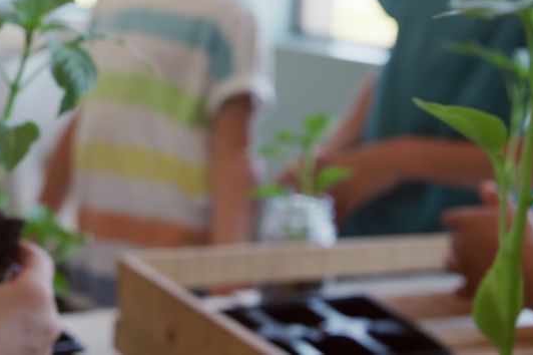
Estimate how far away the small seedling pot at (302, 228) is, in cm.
115.1
